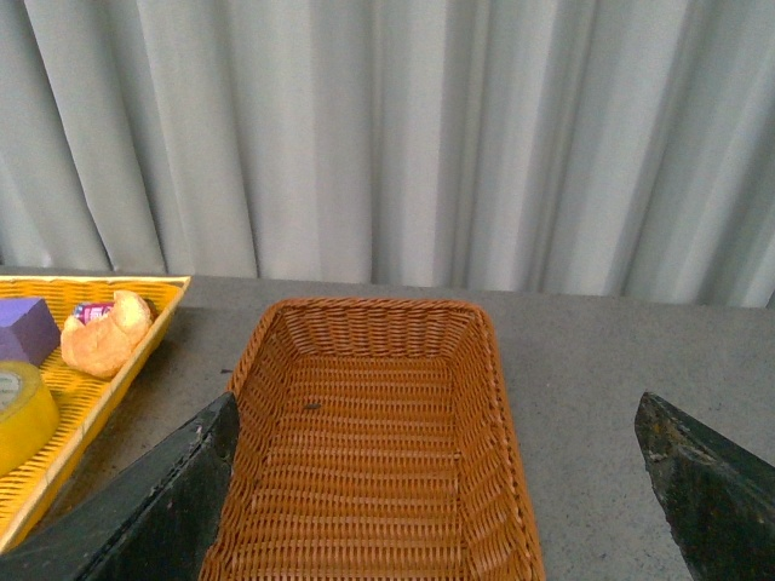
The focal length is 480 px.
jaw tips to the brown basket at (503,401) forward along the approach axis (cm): 23.2
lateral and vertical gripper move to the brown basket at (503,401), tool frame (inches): 3.5 to the right, then 8.3 down
